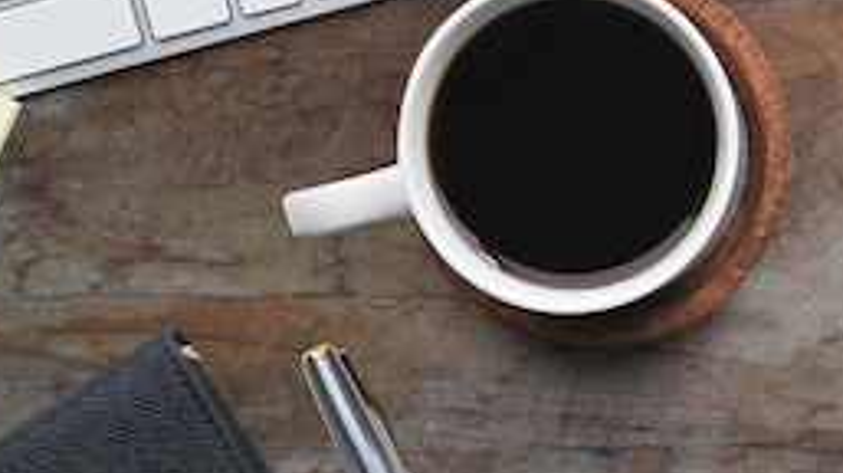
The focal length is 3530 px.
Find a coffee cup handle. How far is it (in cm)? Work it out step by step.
Position in the image: (349, 202)
Edges: (287, 218), (405, 188)
Span in pixels = sqrt((405 - 287)^2 + (218 - 188)^2) = 122 px
Real span: about 3.0 cm
Distance from the camera = focal length * real span / span in pixels = 3530 * 3.0 / 122 = 86.8 cm
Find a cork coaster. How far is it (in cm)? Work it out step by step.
Position in the image: (746, 205)
Edges: (644, 343), (739, 21)
Span in pixels = sqrt((739 - 644)^2 + (343 - 21)^2) = 336 px
Real span: about 8.6 cm
Distance from the camera = focal length * real span / span in pixels = 3530 * 8.6 / 336 = 90.4 cm
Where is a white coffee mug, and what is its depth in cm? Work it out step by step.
Position in the image: (460, 234)
Edges: (287, 211), (739, 116)
Span in pixels = sqrt((739 - 287)^2 + (211 - 116)^2) = 462 px
Real span: about 11.4 cm
Distance from the camera = focal length * real span / span in pixels = 3530 * 11.4 / 462 = 87.1 cm
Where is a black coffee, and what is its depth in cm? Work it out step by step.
Position in the image: (572, 136)
Edges: (428, 129), (713, 146)
Span in pixels = sqrt((713 - 428)^2 + (146 - 129)^2) = 286 px
Real span: about 7.2 cm
Distance from the camera = focal length * real span / span in pixels = 3530 * 7.2 / 286 = 88.9 cm
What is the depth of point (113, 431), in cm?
88.7
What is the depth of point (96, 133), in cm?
96.0
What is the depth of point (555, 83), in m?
0.893
